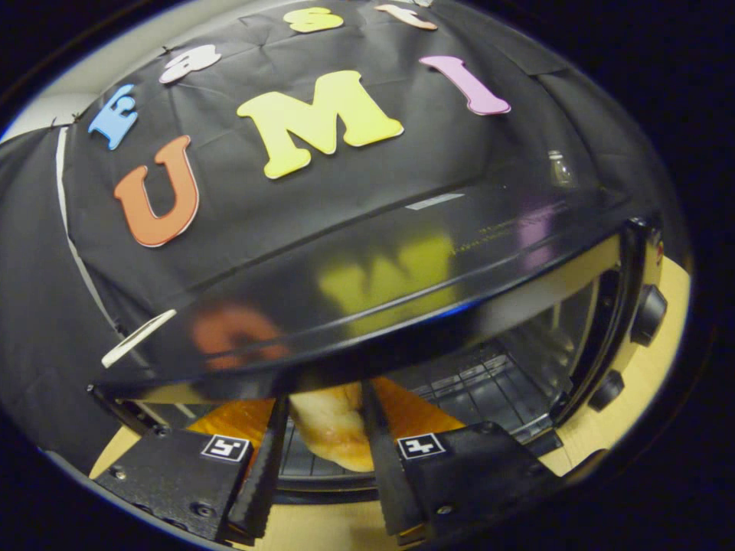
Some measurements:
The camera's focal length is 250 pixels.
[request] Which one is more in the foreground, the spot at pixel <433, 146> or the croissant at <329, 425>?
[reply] croissant at <329, 425>
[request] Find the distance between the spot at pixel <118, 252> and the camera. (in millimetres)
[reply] 442
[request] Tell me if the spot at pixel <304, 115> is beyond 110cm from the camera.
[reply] no
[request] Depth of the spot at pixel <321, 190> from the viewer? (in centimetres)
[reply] 51.3
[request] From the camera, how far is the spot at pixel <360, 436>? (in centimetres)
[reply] 9.7
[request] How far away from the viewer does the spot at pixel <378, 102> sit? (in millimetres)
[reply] 469
